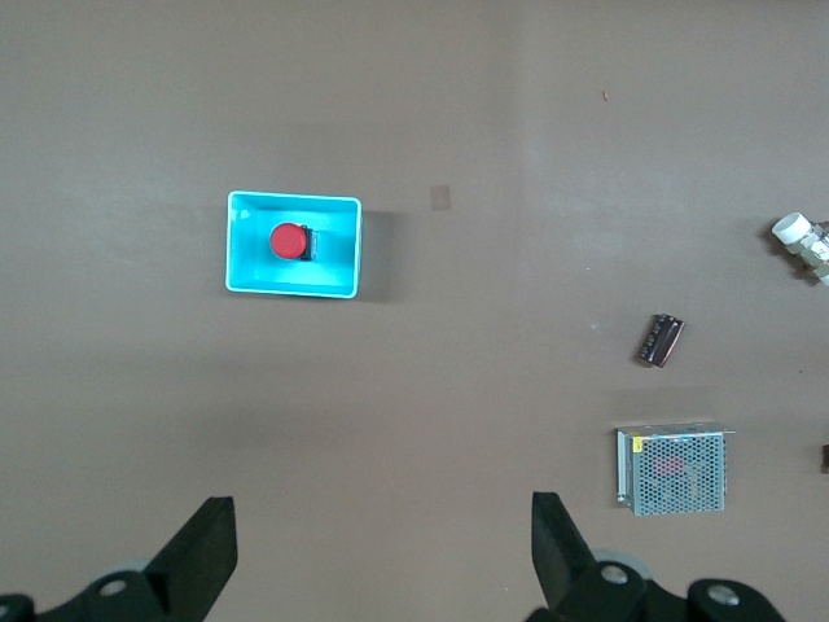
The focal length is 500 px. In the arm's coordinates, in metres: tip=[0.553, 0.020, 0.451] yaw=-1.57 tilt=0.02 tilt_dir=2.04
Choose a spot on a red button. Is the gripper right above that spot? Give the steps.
Red button: pixel (289, 239)
Spot straight below the gripper: (418, 330)
Error right in the image ≈ -0.134 m
Error up in the image ≈ 0.109 m
Image right, in the arm's axes = (cos(yaw), sin(yaw)) = (cos(-1.57), sin(-1.57)) = (0.001, -1.000)
Image up, in the arm's axes = (-sin(yaw), cos(yaw)) = (1.000, 0.001)
Move = error right × image right + error up × image up = -0.134 × (0.001, -1.000) + 0.109 × (1.000, 0.001) = (0.109, 0.134) m
New position = tip + move = (0.553, 0.020) + (0.109, 0.134) = (0.662, 0.154) m
Distance to move = √(0.109² + 0.134²) = 0.173 m
Lined up (within 0.02 m)? 0.173 ≥ 0.02, so no
